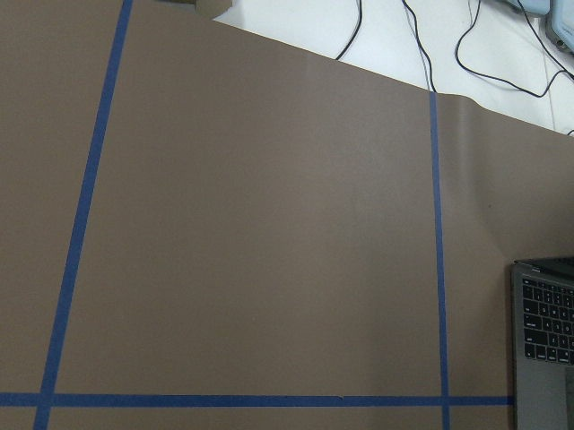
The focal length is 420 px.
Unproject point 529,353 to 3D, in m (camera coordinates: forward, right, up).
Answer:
(0.525, 0.307, -0.173)

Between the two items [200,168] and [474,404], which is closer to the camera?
[200,168]

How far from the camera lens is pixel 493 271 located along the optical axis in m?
0.54

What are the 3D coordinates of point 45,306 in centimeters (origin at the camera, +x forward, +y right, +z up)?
(34.8, -20.2, -7.6)

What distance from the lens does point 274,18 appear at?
25.57 inches

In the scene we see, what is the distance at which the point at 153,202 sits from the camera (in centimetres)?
40.1

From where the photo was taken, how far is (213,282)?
0.40m

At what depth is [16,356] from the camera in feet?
1.09

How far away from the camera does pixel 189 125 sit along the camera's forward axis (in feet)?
1.42

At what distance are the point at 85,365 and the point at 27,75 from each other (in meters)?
0.27

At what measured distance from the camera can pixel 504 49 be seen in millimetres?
852

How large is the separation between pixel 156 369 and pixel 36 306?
4.45 inches

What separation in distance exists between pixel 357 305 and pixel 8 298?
32.8 centimetres

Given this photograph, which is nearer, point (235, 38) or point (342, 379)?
point (342, 379)

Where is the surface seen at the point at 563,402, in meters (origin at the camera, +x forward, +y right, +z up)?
(0.528, 0.354, -0.238)

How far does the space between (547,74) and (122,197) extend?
0.91 metres

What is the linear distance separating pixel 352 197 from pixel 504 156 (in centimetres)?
27.2

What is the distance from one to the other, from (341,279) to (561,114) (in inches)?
28.48

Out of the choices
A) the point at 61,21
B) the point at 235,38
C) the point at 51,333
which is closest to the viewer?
the point at 51,333

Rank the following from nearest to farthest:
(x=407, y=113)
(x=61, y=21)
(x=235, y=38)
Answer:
(x=61, y=21) < (x=235, y=38) < (x=407, y=113)

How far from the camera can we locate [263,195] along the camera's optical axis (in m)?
0.45

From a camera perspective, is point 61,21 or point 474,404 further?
point 474,404

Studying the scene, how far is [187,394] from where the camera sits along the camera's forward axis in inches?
14.68
